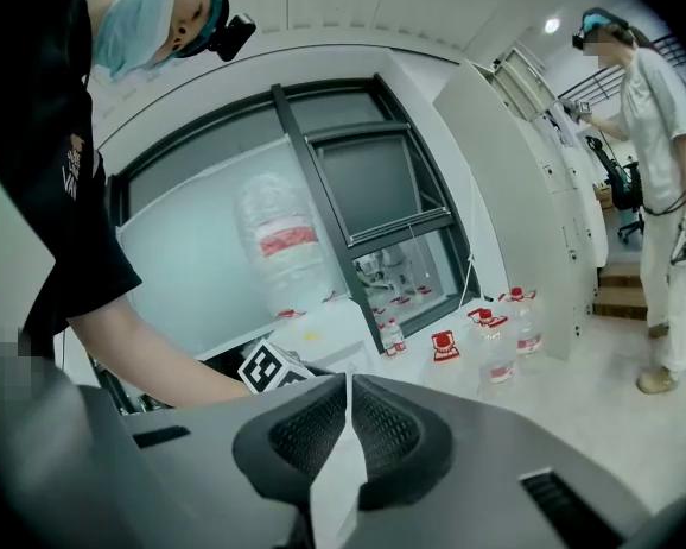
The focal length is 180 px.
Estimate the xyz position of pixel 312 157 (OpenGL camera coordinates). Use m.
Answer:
(-0.211, 0.809, -1.118)

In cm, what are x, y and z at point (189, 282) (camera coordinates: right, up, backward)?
(-113.3, -4.5, -109.3)

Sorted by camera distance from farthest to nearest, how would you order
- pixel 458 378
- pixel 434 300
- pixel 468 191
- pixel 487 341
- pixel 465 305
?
1. pixel 434 300
2. pixel 465 305
3. pixel 468 191
4. pixel 487 341
5. pixel 458 378

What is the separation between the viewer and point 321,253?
615 mm

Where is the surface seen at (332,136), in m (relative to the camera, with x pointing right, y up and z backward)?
(-0.079, 1.013, -1.137)

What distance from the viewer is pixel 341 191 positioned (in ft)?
4.17

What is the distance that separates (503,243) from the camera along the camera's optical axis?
3.089ft

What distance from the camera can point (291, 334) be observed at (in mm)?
504

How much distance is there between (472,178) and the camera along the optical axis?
989 mm

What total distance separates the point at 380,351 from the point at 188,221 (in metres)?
1.69

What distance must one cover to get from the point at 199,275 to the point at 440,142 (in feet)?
6.71

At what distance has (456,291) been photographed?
151.7 cm

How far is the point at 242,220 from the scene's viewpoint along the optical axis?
550 mm

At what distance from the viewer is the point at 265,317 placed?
1.16m

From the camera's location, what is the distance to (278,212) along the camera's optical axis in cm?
53.3

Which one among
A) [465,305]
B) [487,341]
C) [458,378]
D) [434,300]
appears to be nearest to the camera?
[458,378]

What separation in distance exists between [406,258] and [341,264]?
643 millimetres

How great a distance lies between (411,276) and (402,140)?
1.22 m

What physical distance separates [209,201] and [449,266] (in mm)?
2078

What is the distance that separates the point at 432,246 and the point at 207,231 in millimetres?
1850

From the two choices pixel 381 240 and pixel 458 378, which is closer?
pixel 458 378

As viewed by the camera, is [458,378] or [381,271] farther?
[381,271]

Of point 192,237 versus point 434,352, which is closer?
point 434,352
